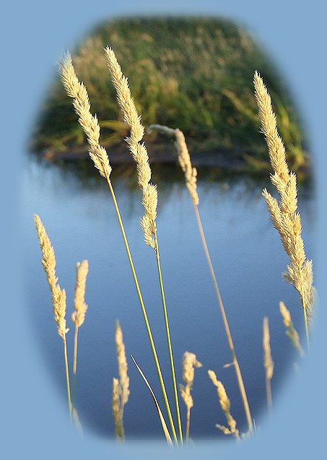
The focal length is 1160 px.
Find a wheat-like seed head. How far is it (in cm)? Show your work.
Pixel: (286, 201)
Edges: (256, 71), (308, 318)
Span in the image = √((308 - 256)² + (318 - 71)²) = 252 px
True span ≈ 16.5 cm
Distance from the camera = focal length × true span / span in the image = 1160 × 16.5 / 252 = 76.0 cm
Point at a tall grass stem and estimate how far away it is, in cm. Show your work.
Pixel: (143, 310)
Edges: (108, 178), (175, 440)
Span in the image = √((175 - 108)² + (440 - 178)²) = 270 px
True span ≈ 17.8 cm
Distance from the camera = focal length × true span / span in the image = 1160 × 17.8 / 270 = 76.5 cm
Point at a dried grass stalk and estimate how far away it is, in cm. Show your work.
Pixel: (146, 188)
Edges: (108, 47), (180, 440)
Span in the image = √((180 - 108)² + (440 - 47)²) = 400 px
True span ≈ 26.1 cm
Distance from the camera = focal length × true span / span in the image = 1160 × 26.1 / 400 = 75.7 cm
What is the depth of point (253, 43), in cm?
107.3
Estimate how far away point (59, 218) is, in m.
1.111
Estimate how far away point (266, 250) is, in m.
1.103
